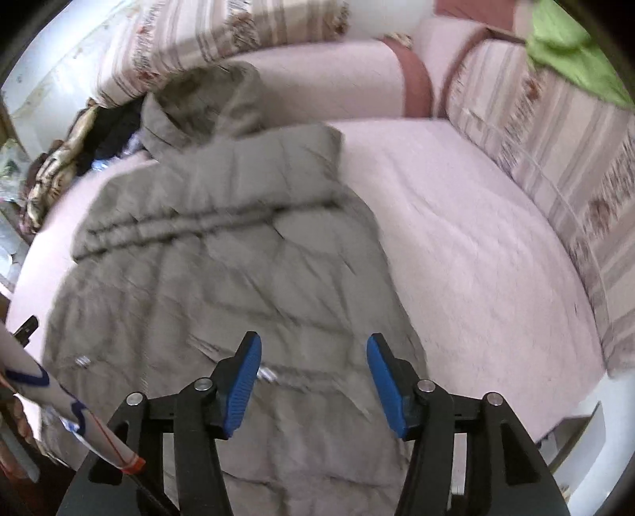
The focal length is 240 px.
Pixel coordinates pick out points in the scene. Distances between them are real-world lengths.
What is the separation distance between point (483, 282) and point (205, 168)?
1.198 feet

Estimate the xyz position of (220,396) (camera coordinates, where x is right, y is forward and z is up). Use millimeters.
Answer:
(-31, 69, -41)

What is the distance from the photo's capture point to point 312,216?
27.0 centimetres

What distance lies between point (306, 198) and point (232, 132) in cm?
25.1

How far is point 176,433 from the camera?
0.049 meters

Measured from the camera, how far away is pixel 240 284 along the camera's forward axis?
22.4 cm

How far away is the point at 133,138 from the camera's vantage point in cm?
49.9

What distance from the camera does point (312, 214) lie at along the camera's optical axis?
272 millimetres

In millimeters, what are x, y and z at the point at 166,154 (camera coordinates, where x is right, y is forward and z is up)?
(-294, 378, 236)

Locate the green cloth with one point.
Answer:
[572, 52]

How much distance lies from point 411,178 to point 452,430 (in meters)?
0.386

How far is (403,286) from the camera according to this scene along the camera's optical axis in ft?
0.841

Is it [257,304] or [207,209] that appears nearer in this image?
[257,304]

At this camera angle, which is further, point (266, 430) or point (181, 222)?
point (181, 222)

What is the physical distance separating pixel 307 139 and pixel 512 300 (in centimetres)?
34.1

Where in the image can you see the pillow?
(284,23)

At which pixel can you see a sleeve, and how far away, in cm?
(109,215), 25.0 cm

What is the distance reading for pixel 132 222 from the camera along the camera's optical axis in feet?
0.865

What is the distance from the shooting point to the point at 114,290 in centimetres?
23.3

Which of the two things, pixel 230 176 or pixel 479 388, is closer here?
pixel 479 388

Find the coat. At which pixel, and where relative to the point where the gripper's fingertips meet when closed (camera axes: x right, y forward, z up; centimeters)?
(222,254), offset (-10.1, 12.2, 5.7)
